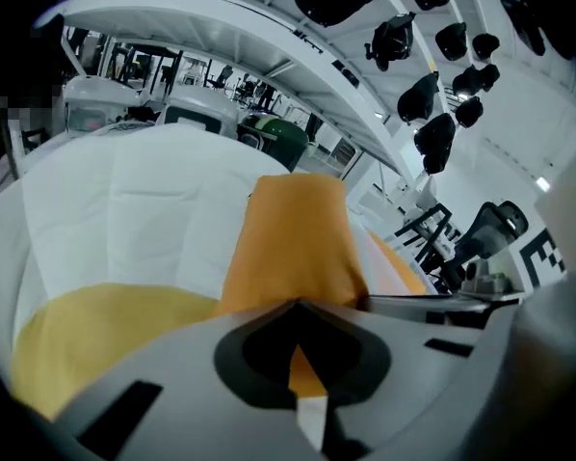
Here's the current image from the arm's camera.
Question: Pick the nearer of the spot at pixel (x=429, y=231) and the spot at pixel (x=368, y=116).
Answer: the spot at pixel (x=368, y=116)

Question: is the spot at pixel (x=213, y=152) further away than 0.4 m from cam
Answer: no

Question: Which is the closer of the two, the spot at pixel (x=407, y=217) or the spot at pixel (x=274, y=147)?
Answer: the spot at pixel (x=274, y=147)

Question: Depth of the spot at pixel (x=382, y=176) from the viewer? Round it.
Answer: 0.97 m

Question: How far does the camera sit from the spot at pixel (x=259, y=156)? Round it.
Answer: 0.34 m

